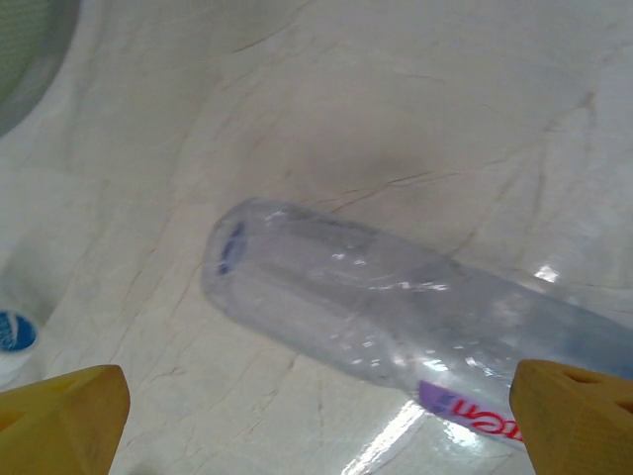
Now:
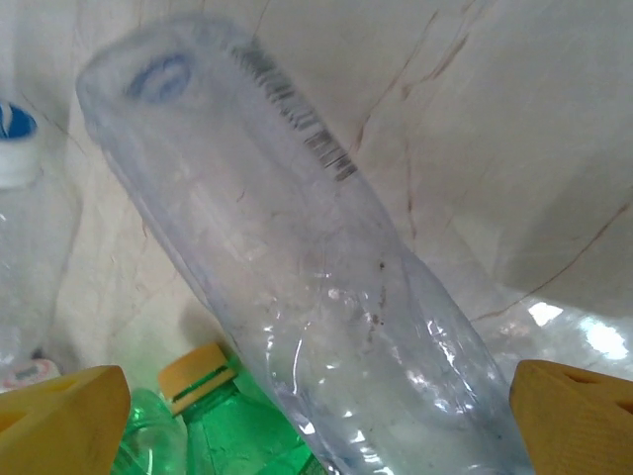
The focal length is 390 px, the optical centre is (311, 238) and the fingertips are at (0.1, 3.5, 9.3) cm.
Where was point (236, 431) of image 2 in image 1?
out of view
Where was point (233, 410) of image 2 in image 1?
out of view
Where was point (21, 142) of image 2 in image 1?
[24, 351]
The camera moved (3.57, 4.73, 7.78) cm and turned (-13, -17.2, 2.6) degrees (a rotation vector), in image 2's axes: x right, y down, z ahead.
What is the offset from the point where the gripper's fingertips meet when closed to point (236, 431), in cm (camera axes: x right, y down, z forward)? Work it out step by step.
In image 1: out of view, so can't triangulate
Estimated depth ≈ 17.7 cm
Right of the camera = (x - centre x) * depth / focal length = (236 - 311) * 17.7 / 390 = -3.4 cm
Down from the camera = (y - centre y) * depth / focal length = (431 - 238) * 17.7 / 390 = 8.8 cm
From the fingertips = (right, down, depth) - fingertips = (-3.4, 8.8, 17.7) - (0.1, 3.5, 9.3) = (-3.5, 5.3, 8.4) cm
Between the fingers? no
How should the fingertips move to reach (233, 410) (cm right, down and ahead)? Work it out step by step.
In image 1: out of view, so can't triangulate
Estimated depth ≈ 17.5 cm
Right of the camera = (x - centre x) * depth / focal length = (233 - 311) * 17.5 / 390 = -3.5 cm
Down from the camera = (y - centre y) * depth / focal length = (410 - 238) * 17.5 / 390 = 7.7 cm
From the fingertips = (right, down, depth) - fingertips = (-3.5, 7.7, 17.5) - (0.1, 3.5, 9.3) = (-3.6, 4.2, 8.2) cm
Between the fingers? no
